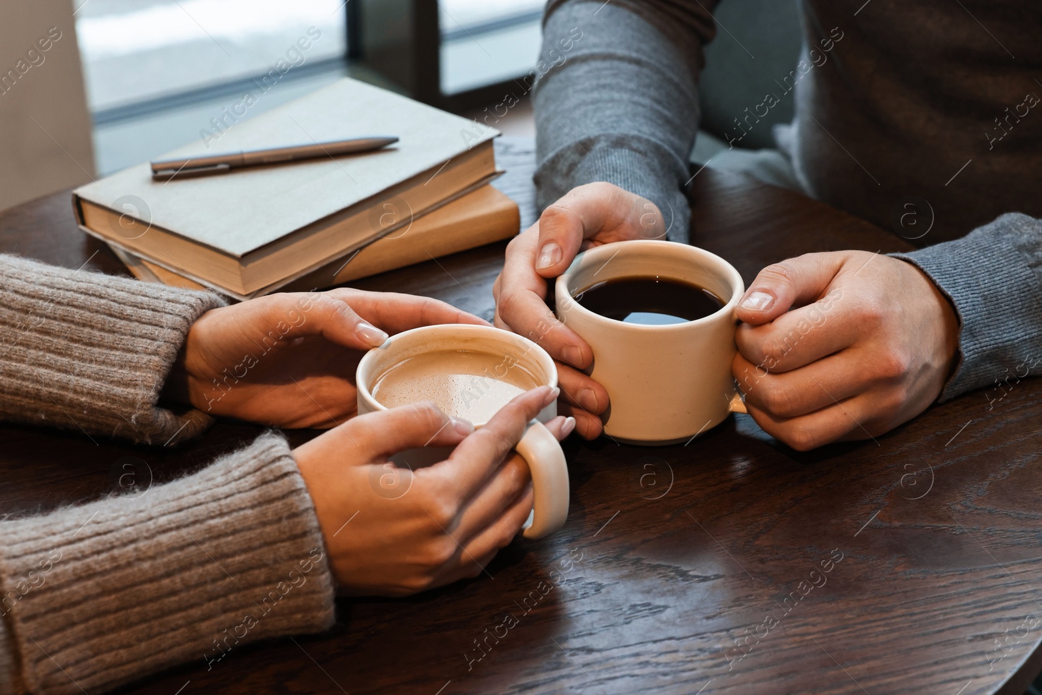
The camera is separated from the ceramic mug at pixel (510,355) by 563mm.
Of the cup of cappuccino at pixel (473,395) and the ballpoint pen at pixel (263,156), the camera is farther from the ballpoint pen.
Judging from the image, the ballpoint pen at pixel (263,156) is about 141mm long.
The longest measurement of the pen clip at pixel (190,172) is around 45mm.
